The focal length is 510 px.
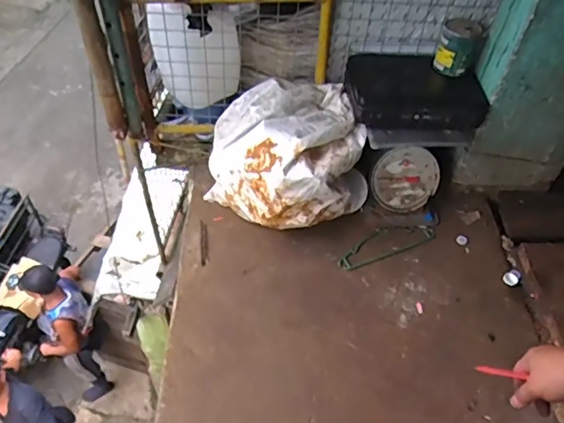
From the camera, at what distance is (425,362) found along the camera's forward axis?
1.36 meters

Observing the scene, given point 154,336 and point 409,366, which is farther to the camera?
point 154,336

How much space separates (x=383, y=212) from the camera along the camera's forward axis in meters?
1.70

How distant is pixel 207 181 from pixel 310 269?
1.713 ft

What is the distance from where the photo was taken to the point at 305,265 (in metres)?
1.55

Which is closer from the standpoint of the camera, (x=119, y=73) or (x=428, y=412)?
(x=428, y=412)

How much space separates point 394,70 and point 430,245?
56.3cm

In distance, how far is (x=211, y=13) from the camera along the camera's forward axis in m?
1.57

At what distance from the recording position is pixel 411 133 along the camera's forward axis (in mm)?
1475

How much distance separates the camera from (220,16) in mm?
1576

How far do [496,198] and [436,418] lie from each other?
819mm

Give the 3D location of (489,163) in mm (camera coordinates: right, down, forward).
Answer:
(671, -156, 1659)

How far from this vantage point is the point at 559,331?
4.770 feet

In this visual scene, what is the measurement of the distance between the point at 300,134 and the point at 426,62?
50.2cm

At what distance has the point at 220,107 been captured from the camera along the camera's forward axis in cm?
180.0

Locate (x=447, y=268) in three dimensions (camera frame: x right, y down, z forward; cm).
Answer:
(51.0, 17.7, 157.8)

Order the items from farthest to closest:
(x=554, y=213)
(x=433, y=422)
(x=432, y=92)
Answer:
(x=554, y=213)
(x=432, y=92)
(x=433, y=422)

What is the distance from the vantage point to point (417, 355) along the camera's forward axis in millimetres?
1380

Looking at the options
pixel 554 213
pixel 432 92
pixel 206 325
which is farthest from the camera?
pixel 554 213

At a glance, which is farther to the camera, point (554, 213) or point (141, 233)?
point (141, 233)

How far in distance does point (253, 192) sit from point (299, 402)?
596mm

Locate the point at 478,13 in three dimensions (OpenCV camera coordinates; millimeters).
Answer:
(604, -608, 1573)

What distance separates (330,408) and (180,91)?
114.6cm
